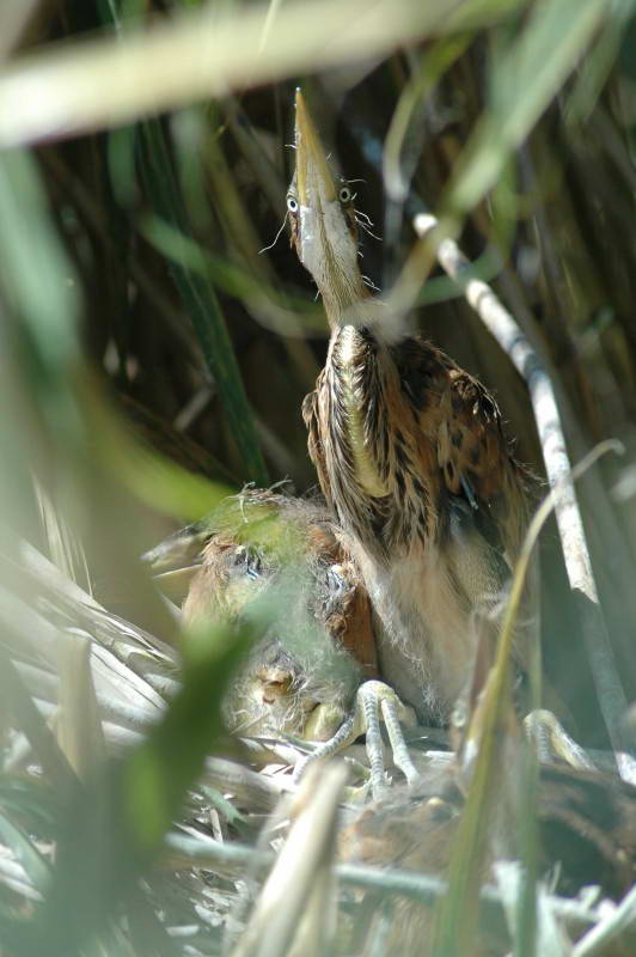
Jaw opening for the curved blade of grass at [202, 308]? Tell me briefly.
The width across the curved blade of grass at [202, 308] works out to 1.2 centimetres.

